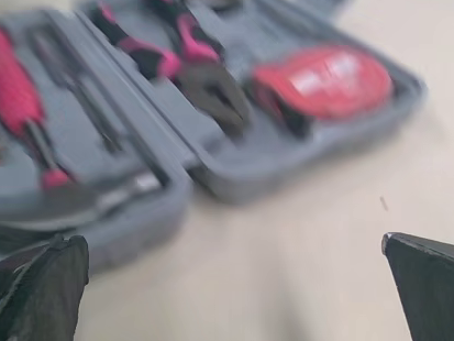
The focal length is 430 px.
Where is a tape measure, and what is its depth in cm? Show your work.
Location: (323, 83)
Opposite edges: (261, 106), (383, 65)
Span in pixels = √((383 - 261)² + (106 - 65)²) = 129 px
Physical span ≈ 6.3 cm
Distance from the camera = focal length × physical span / span in pixels = 430 × 6.3 / 129 = 21.0 cm
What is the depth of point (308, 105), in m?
0.195
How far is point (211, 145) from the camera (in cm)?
19.5
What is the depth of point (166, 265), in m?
0.162
